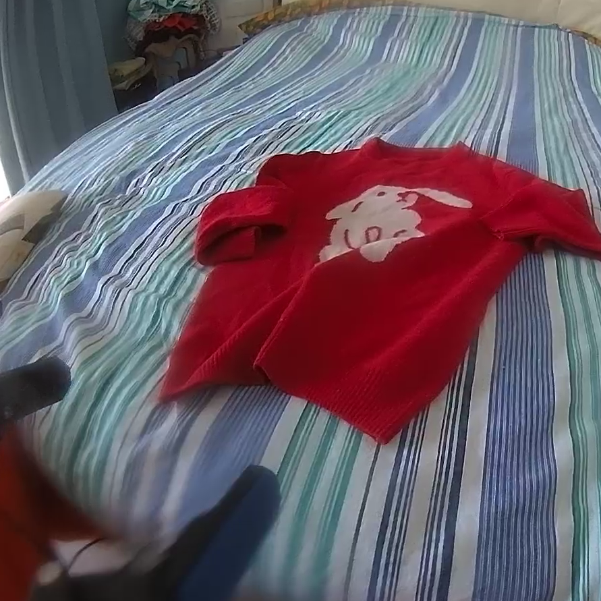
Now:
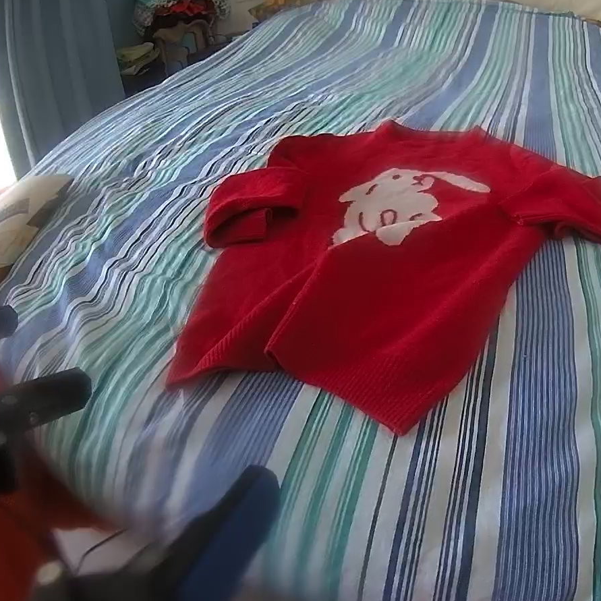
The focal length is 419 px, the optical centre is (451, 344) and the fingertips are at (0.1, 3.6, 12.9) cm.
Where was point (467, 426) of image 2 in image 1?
[447, 434]
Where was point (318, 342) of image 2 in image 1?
[304, 357]
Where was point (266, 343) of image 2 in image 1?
[254, 358]
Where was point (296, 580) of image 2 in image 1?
[284, 583]
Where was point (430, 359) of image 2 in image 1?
[411, 371]
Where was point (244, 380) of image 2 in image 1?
[234, 394]
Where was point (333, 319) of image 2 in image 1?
[319, 334]
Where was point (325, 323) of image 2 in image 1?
[311, 338]
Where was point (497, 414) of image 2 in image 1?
[476, 423]
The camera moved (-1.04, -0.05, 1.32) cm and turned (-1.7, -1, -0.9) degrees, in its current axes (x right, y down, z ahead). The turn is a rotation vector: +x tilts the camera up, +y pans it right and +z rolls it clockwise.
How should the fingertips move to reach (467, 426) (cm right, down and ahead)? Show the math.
In image 1: (447, 434)
Lens distortion: too large to triangulate
Depth ≈ 30.2 cm
Right of the camera = (x − centre x) × depth / focal length = (467 − 451) × 30.2 / 419 = 1.2 cm
Down from the camera = (y − centre y) × depth / focal length = (426 − 344) × 30.2 / 419 = 5.9 cm
Offset = (right, down, depth) − fingertips = (1.2, 5.9, 30.2) − (0.1, 3.6, 12.9) = (1.1, 2.3, 17.3) cm
If I closed now, would that point be between the fingertips? no
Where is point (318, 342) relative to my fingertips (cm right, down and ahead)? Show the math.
In image 1: (304, 357)
Lens distortion: small
With the camera's turn undone = (304, 357) rotated by (1.7, 1, 0.9) degrees = (312, 342)
Disparity in x = 312 − 318 = -6 px, too small to triangulate
Depth ≈ 32.3 cm
Right of the camera ≈ -10.6 cm
Down from the camera ≈ -0.1 cm
Offset = (right, down, depth) − fingertips = (-10.6, -0.1, 32.3) − (0.1, 3.6, 12.9) = (-10.7, -3.7, 19.4) cm
If I closed now, would that point be between the fingertips? no
